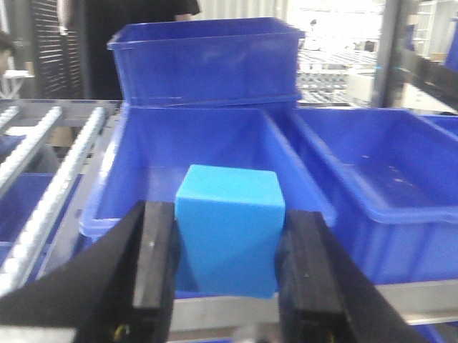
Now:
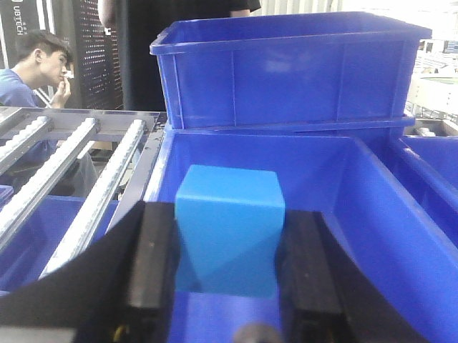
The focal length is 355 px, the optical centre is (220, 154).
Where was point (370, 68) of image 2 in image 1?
[268, 59]
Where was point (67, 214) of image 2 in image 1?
[40, 188]
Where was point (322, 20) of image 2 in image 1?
[243, 24]
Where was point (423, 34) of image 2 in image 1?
[300, 35]
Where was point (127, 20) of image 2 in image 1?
[86, 22]
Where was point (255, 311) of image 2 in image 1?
hidden
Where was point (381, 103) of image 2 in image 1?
[278, 84]
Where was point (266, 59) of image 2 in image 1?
[198, 53]
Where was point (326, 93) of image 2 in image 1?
[240, 78]
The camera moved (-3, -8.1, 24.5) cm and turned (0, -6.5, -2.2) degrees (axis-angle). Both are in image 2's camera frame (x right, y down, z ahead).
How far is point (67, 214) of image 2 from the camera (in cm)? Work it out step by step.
In image 1: (40, 188)
Lens distortion: small
With the camera's turn undone = (40, 188) rotated by (0, 6.5, 2.2) degrees = (87, 180)
Parallax in y = 180 - 214 = -34 px
Pixels from centre = 180 - 154 = 26 px
Depth = (focal length * move down - pixels from centre * move ahead) / parallax = (355 * (-8.1) - 26 * 24.5) / (-34) = (-2875.5 - 637) / (-34) = -3512.5 / (-34) = 103.3 cm
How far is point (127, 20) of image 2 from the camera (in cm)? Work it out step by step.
In image 1: (86, 22)
Lens distortion: small
With the camera's turn undone = (86, 22) rotated by (0, 6.5, 2.2) degrees = (135, 22)
Parallax in x = 135 - 127 = 8 px, too small to triangulate
Depth by eye ≈ 117.2 cm
